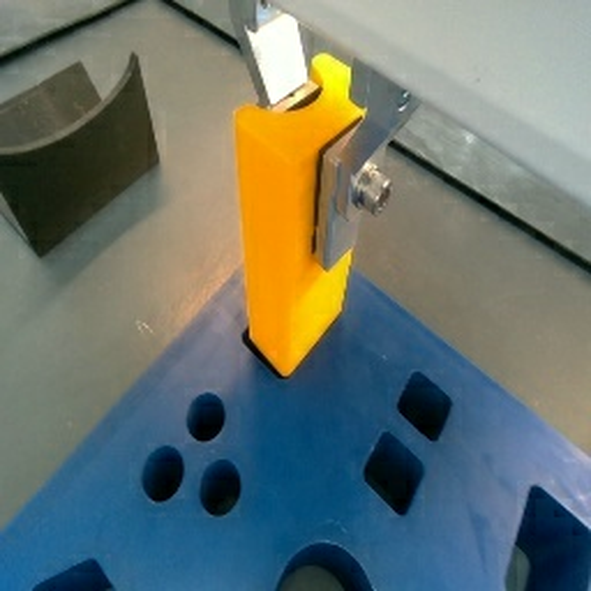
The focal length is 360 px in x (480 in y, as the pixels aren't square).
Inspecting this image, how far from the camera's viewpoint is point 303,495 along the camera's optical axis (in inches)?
6.32

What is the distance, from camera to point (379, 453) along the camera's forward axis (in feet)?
0.61

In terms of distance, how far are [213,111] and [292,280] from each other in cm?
28.7

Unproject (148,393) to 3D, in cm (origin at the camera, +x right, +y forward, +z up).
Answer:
(-6.9, 17.9, -3.6)

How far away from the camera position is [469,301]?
0.916ft

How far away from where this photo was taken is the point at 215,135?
0.36 meters

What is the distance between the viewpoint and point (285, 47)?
118 millimetres

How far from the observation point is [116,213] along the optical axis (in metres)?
0.30

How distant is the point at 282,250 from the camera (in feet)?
0.44

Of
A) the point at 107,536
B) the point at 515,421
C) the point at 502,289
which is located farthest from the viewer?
the point at 502,289

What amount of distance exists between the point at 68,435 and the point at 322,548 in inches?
6.36

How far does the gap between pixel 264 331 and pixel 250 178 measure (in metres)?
0.07

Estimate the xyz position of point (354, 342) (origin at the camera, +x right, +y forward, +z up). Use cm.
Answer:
(3.6, 19.8, -1.8)

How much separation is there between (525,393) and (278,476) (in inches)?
7.33

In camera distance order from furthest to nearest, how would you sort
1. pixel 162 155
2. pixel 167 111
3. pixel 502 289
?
1. pixel 167 111
2. pixel 162 155
3. pixel 502 289

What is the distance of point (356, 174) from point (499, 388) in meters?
0.14

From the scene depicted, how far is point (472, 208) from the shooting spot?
0.33 m

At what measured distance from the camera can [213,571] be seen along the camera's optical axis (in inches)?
5.72

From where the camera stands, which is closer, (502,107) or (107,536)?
(502,107)

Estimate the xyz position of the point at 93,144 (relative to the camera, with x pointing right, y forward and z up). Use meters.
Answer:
(-0.152, 0.279, 0.090)

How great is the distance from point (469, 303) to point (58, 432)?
293 millimetres

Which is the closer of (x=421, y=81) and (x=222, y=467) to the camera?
(x=421, y=81)

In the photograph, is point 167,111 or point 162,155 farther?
point 167,111
